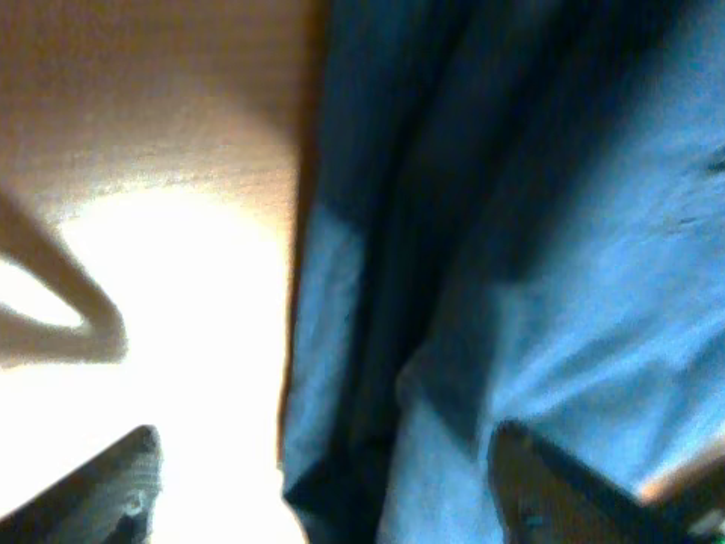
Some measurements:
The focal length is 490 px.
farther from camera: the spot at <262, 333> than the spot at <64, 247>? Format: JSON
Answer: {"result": true}
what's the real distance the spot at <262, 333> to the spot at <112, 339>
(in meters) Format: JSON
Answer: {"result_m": 0.034}
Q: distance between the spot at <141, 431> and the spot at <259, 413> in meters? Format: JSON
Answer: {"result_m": 0.050}
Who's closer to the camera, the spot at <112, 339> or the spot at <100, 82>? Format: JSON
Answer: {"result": "spot at <100, 82>"}
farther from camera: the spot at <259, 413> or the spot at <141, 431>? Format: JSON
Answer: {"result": "spot at <259, 413>"}
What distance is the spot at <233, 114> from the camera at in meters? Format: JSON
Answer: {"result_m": 0.094}
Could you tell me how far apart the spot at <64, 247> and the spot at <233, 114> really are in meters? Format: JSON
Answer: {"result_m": 0.041}
